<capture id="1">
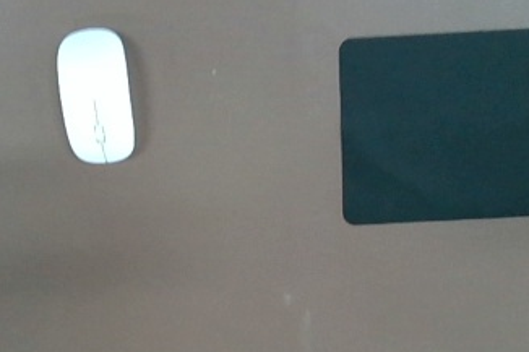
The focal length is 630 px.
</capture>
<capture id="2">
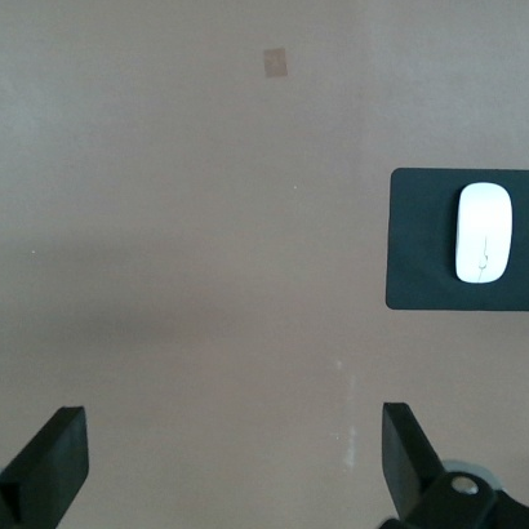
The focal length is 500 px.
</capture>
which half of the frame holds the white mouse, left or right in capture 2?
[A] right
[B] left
[A] right
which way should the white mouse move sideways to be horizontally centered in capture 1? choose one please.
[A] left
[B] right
[B] right
